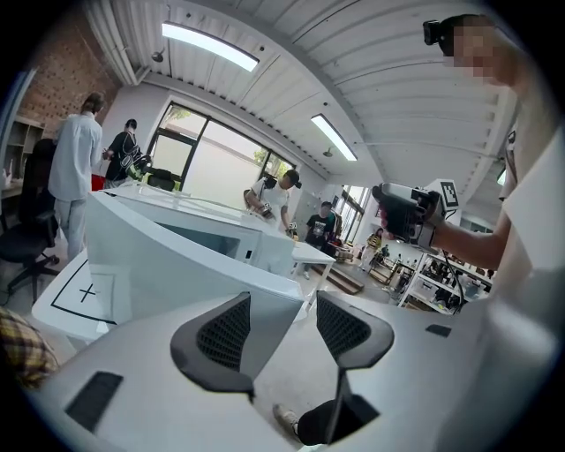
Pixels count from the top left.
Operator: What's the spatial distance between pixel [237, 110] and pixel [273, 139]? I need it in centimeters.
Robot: 109.4
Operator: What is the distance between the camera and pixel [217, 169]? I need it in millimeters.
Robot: 2807
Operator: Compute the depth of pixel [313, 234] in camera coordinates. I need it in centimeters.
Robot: 264.0
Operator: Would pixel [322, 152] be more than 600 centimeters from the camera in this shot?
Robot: No.
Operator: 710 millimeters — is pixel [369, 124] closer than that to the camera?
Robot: No.
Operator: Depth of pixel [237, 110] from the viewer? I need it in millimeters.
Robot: 2243
